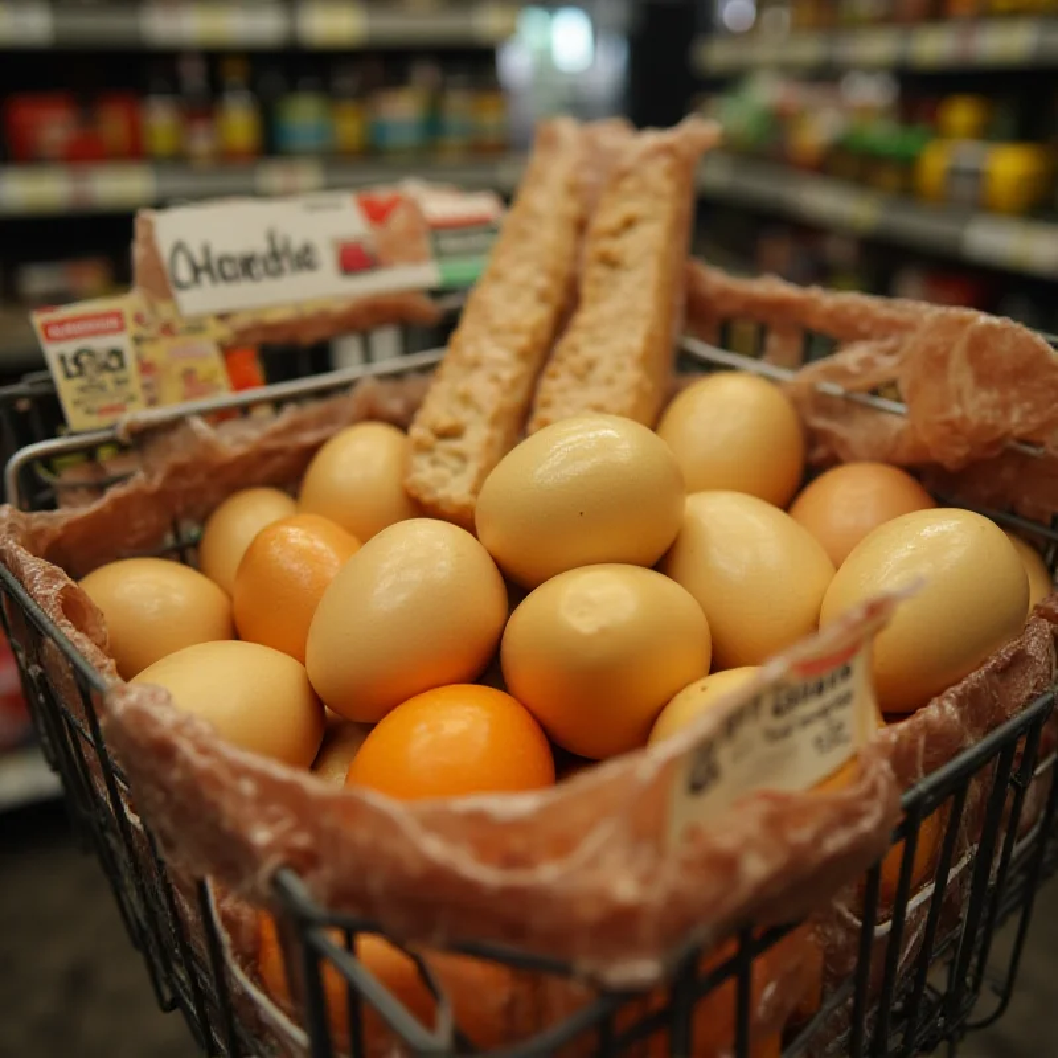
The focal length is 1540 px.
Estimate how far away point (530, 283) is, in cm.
54.9
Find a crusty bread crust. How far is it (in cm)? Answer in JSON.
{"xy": [504, 332], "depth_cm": 53.6}
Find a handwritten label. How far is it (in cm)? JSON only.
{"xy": [322, 247], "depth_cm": 58.3}
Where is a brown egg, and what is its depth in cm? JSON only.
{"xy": [939, 606], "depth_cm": 40.0}
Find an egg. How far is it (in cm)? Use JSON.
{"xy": [581, 500], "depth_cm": 41.8}
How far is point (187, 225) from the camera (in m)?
0.549
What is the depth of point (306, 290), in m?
0.577
